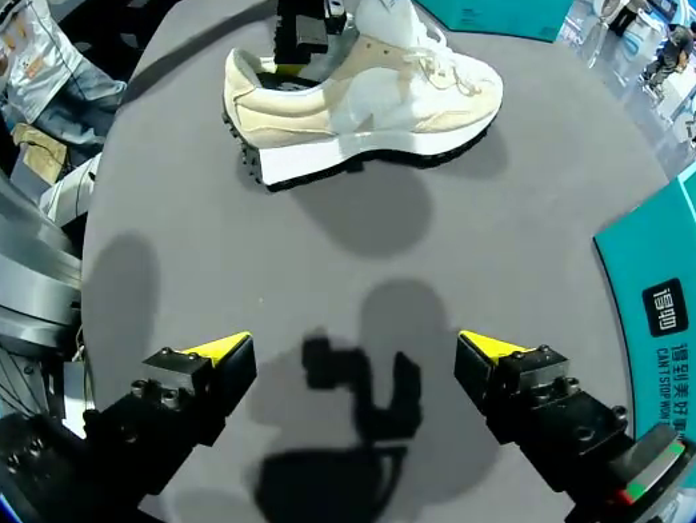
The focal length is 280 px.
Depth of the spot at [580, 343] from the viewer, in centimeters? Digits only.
20.4

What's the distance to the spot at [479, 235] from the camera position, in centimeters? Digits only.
24.2

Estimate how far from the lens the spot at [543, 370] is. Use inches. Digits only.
2.6

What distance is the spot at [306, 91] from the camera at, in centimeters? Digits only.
18.5

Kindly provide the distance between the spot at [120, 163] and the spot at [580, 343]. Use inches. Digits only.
23.7

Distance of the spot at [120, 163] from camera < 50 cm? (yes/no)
Yes

